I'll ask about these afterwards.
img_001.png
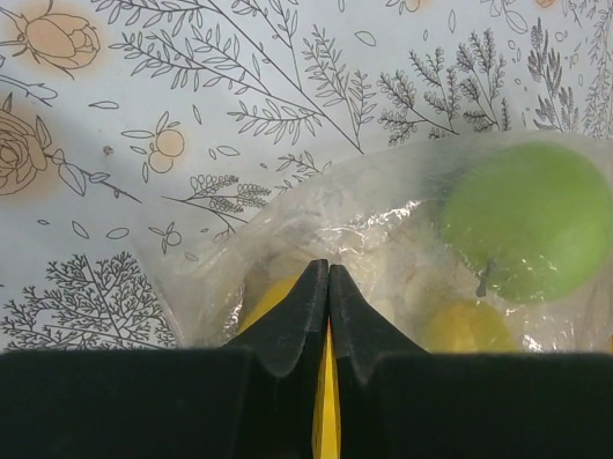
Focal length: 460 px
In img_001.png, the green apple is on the right.
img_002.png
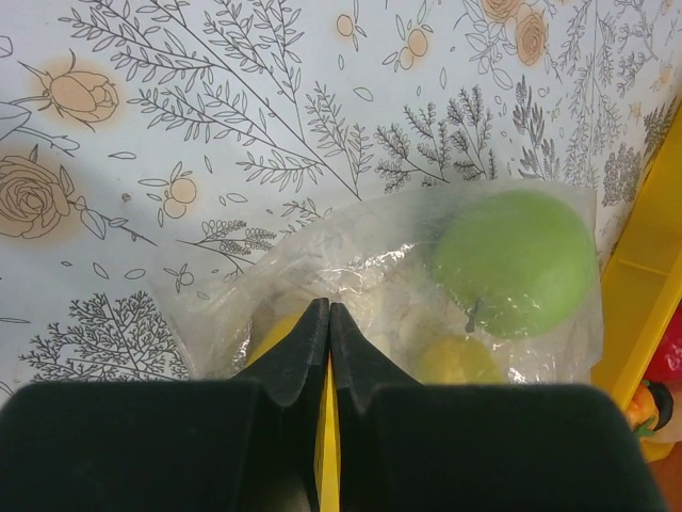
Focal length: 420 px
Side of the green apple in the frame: right.
